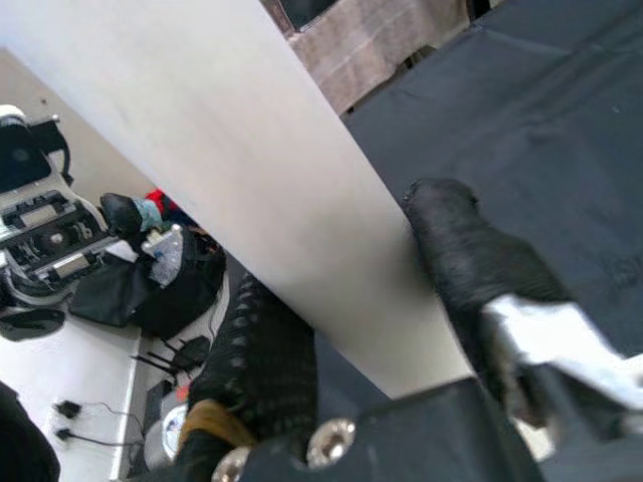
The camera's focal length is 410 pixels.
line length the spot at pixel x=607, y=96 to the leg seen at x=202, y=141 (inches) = 20.8
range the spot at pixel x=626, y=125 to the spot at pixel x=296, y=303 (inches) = 18.4
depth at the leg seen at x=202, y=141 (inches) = 2.3
